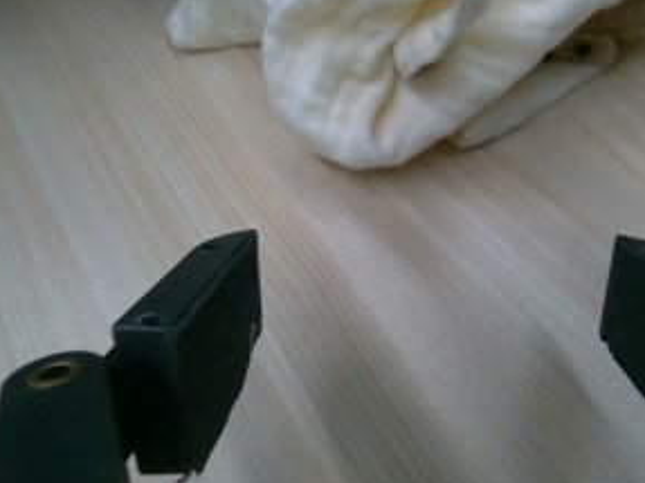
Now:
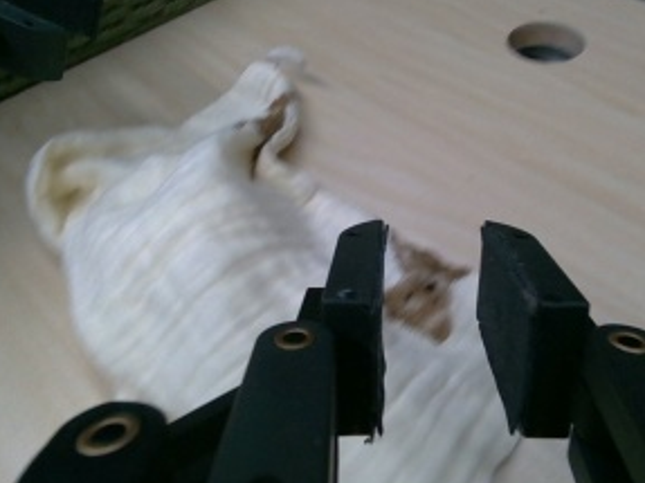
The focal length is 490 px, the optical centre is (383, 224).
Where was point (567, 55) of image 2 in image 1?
out of view
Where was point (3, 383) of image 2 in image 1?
[238, 103]
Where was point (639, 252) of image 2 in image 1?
out of view
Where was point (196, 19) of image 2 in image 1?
out of view
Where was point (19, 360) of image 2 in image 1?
[252, 83]
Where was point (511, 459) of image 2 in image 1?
out of view
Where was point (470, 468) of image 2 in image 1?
out of view
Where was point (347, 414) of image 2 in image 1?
on the gripper
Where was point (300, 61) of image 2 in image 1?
out of view
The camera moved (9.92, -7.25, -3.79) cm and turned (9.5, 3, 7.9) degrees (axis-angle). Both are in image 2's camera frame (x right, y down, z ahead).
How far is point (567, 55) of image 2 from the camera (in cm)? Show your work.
In image 1: out of view, so can't triangulate
Depth ≈ 32.1 cm
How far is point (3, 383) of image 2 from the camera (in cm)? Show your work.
In image 1: (238, 103)
Lens distortion: small
With the camera's turn undone = (238, 103) rotated by (-9.5, -3, -7.9) degrees = (204, 207)
Shift in x = 204 - 3 = 201 px
Pixels from centre = 204 - 383 = -179 px
Depth = (focal length * move right - pixels from centre * move ahead) / shift = (490 * 9.92 - (-179) * (-3.79)) / 201 = (4860.8 - 678.41) / 201 = 4182.39 / 201 = 20.8 cm
